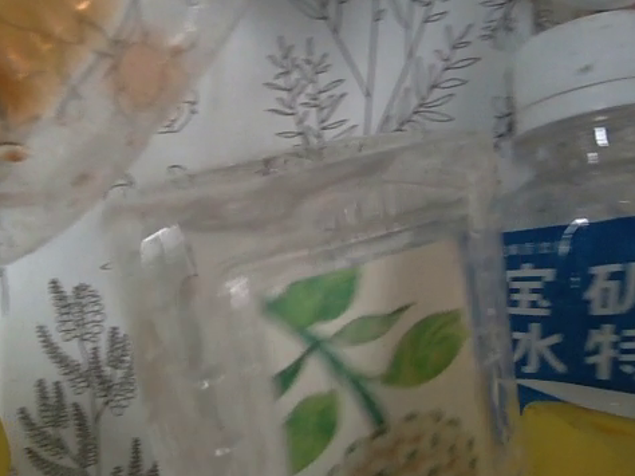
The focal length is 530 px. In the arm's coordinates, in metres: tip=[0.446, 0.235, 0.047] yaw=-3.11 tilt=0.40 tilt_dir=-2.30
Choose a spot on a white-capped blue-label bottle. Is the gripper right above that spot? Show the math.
White-capped blue-label bottle: at (587, 314)
Going straight down, the gripper lands at: (229, 375)
Gap right in the image: about 0.057 m
Gap up in the image: about 0.020 m
Image right, in the arm's axes = (cos(yaw), sin(yaw)) = (cos(-3.11), sin(-3.11)) = (-1.000, -0.032)
Image up, in the arm's axes = (-sin(yaw), cos(yaw)) = (0.032, -1.000)
Move = gap right * image right + gap up * image up = 0.057 * (-1.000, -0.032) + 0.020 * (0.032, -1.000) = (-0.056, -0.022) m
Target = tip + move = (0.446, 0.235) + (-0.056, -0.022) = (0.390, 0.213) m
Length of the move = sqrt((-0.056)^2 + (-0.022)^2) = 0.060 m
Lined up (within 0.02 m)? 0.060 >= 0.02, so no
